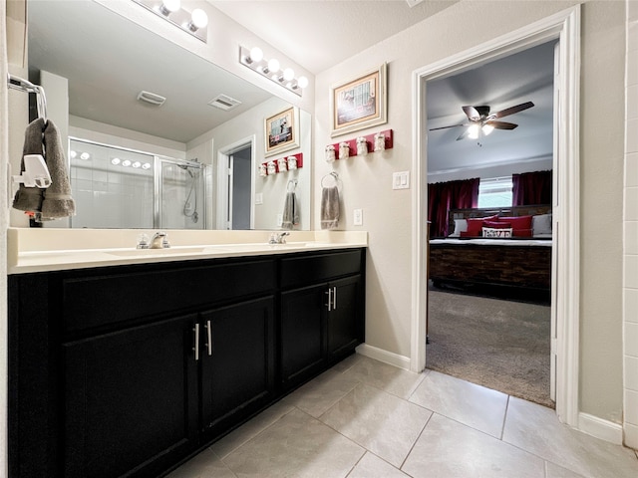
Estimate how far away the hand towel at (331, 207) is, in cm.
212.1
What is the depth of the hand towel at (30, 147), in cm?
91.4
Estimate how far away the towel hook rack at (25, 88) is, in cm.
88.7
